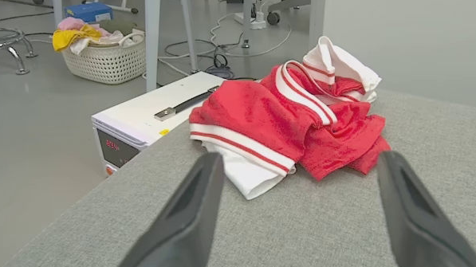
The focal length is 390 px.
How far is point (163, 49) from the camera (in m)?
1.704
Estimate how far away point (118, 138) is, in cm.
81.2
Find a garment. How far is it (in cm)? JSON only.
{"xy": [285, 120], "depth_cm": 34.0}
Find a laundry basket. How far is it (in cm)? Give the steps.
Position in the image: (108, 64)
Endpoints: (103, 45), (113, 84)
Size in pixels = sqrt((113 - 103)**2 + (84 - 45)**2) = 40 px
Physical size ~ 13.3 cm
Depth = focal length * physical size / size in pixels = 390 * 13.3 / 40 = 129.7 cm
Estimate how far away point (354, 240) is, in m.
0.286
